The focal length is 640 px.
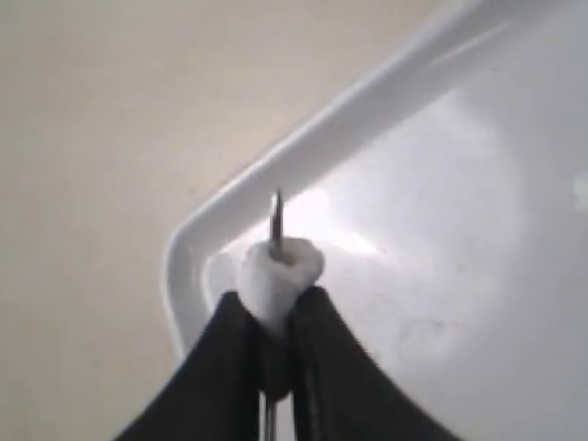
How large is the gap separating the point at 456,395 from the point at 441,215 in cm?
5.4

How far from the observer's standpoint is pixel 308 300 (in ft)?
0.362

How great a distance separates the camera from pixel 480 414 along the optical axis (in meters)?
0.199

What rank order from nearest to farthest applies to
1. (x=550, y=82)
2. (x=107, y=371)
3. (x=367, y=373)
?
(x=367, y=373)
(x=550, y=82)
(x=107, y=371)

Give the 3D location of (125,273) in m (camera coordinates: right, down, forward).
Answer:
(-0.085, 0.027, 0.325)

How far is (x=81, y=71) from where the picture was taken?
0.349 metres

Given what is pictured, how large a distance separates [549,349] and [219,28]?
0.587ft

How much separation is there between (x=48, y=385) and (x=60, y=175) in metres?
0.121

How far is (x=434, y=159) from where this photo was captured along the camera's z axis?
0.671 ft

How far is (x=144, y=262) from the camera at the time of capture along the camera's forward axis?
0.314 meters

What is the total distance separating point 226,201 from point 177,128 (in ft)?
0.177

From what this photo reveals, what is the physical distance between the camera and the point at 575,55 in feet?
0.573

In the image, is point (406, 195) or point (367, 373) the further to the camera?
point (406, 195)

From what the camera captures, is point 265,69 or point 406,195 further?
point 265,69

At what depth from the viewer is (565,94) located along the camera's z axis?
177 mm

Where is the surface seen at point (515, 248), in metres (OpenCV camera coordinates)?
(0.063, 0.008, 0.189)

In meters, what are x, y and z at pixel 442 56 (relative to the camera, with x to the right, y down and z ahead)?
(0.046, -0.051, 0.197)

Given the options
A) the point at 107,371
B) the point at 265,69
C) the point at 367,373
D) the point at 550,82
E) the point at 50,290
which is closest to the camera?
the point at 367,373

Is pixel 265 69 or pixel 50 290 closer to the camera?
pixel 265 69

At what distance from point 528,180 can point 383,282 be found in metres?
0.059

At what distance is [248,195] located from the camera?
0.837ft

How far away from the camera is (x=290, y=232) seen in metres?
0.247

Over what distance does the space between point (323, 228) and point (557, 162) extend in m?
0.085
